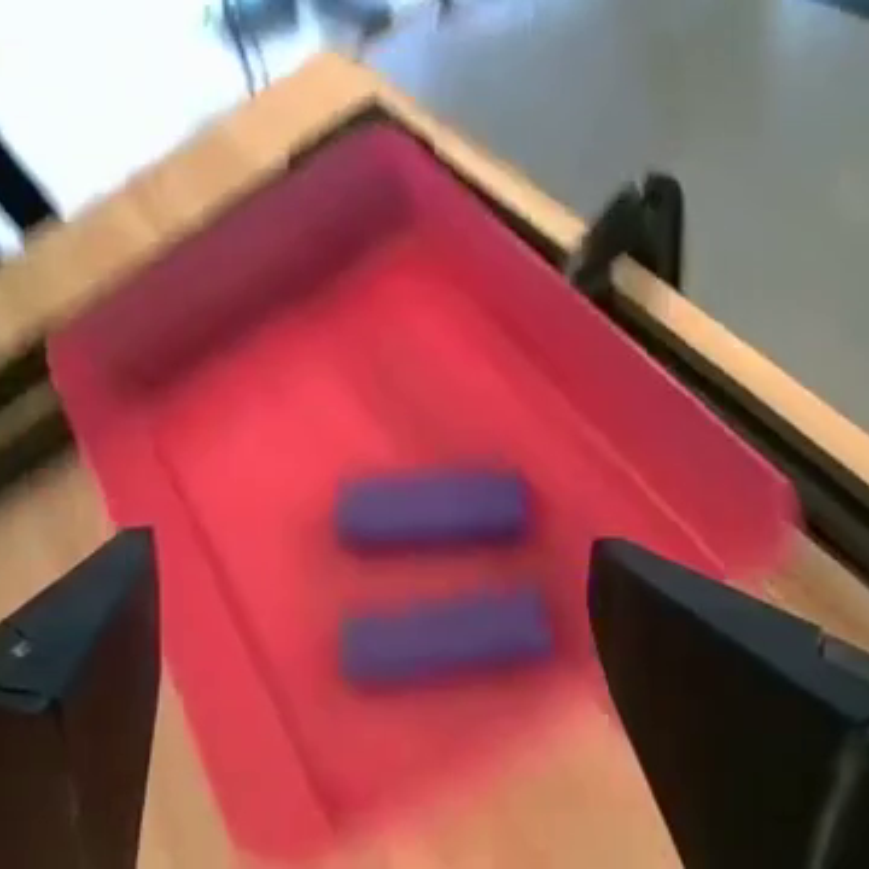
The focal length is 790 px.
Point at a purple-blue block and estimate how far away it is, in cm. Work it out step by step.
Pixel: (474, 631)
Edges: (343, 654), (546, 620)
Apparent size = sqrt((546 - 343)^2 + (654 - 620)^2) = 206 px
Physical size ≈ 7.4 cm
Distance from the camera = focal length * physical size / apparent size = 790 * 7.4 / 206 = 28.4 cm
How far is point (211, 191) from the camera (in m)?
0.47
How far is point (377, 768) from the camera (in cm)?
27.8
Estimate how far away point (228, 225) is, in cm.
35.9
